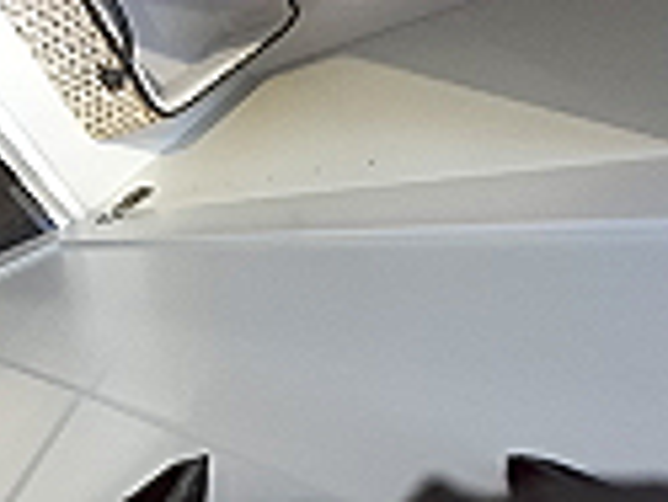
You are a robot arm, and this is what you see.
Guess how far the spot at 2,98 is from the lens. Answer: The spot at 2,98 sits about 61.5 centimetres away.
Distance from camera: which is greater, the spot at 93,173 or the spot at 328,50? Answer: I think the spot at 328,50.
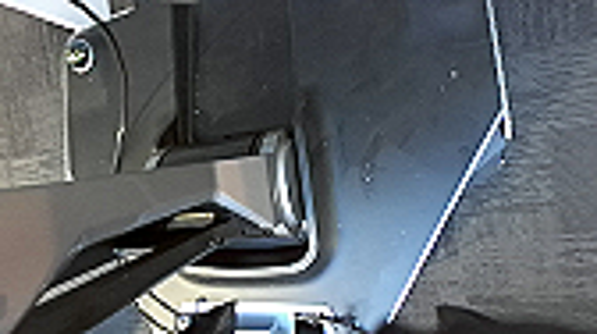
Guess how far the spot at 111,133 is from the lens. Answer: The spot at 111,133 sits about 51.6 centimetres away.
Distance from camera: which is greater, the spot at 485,222 or the spot at 470,136? Answer: I think the spot at 485,222.
